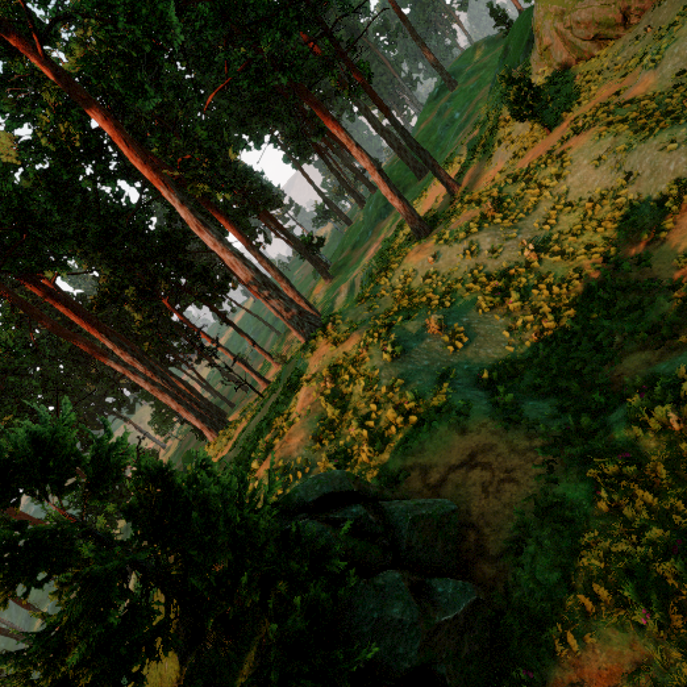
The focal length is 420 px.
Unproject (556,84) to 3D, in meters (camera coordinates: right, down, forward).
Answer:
(10.89, -13.21, 20.34)

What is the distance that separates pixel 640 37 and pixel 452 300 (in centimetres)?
1447

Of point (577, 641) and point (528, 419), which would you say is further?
point (528, 419)

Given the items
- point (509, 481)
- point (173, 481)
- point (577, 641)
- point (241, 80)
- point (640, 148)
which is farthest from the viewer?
point (241, 80)

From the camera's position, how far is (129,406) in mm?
80040

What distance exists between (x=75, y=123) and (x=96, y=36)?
4041mm

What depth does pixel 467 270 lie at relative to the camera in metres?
15.0

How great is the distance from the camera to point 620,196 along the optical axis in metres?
12.3

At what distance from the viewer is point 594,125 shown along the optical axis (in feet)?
45.8

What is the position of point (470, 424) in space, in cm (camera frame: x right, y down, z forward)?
(295, 185, 963)

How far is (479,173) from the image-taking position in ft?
80.1

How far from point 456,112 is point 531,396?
4284 centimetres

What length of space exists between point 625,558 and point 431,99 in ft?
195

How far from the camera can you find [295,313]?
56.0 ft

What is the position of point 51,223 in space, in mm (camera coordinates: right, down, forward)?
(-16855, -7065, 25197)

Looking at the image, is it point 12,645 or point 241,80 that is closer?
point 241,80

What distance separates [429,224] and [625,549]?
2279cm

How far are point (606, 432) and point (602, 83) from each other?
58.0 feet

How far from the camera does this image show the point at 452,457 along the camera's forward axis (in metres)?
9.27

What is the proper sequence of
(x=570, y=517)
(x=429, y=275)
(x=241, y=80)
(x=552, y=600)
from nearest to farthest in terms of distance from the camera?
(x=552, y=600) < (x=570, y=517) < (x=429, y=275) < (x=241, y=80)

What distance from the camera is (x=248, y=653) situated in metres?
4.48

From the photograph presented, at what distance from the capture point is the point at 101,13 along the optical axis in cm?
1444

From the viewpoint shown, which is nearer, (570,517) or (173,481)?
(173,481)
